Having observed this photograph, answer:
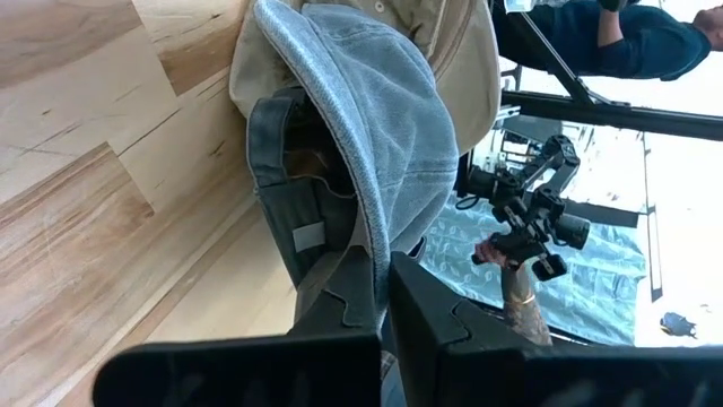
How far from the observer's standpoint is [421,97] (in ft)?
0.491

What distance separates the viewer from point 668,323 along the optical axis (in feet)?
11.221

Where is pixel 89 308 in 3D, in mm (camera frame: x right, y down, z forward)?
(-126, 46, 166)

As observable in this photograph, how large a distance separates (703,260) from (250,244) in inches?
170.83

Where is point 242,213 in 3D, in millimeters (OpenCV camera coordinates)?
(-81, 4, 243)

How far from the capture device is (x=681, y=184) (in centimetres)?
330.4

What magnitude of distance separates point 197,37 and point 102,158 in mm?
74

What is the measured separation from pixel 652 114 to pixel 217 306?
772 millimetres

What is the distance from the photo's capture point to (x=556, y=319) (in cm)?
222.7

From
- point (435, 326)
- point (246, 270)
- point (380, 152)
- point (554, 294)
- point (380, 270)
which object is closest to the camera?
point (435, 326)

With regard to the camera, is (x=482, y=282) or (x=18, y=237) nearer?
(x=18, y=237)

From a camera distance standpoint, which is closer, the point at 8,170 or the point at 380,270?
the point at 380,270

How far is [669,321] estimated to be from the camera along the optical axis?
339.8cm

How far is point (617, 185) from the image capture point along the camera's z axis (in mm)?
3290

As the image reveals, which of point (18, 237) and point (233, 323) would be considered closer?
point (18, 237)

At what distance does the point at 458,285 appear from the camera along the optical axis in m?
2.484

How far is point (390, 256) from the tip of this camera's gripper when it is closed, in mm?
11

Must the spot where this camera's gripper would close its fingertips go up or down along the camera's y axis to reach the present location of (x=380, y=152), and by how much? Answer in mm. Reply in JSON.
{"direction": "up", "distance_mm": 38}

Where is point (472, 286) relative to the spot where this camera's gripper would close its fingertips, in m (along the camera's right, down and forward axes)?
(0.723, 0.519, 2.351)

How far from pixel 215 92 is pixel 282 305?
0.193m

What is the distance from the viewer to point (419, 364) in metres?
0.074

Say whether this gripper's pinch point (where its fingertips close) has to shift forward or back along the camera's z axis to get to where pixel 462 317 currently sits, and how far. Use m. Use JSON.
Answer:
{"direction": "back", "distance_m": 0.042}

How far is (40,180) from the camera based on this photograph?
0.137 m

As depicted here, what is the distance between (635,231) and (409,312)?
3.122 meters

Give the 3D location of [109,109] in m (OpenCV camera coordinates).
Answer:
(-0.107, -0.041, 0.152)

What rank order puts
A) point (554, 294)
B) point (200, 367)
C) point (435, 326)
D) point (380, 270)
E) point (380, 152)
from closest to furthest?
point (200, 367), point (435, 326), point (380, 270), point (380, 152), point (554, 294)

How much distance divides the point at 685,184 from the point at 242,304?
14.071ft
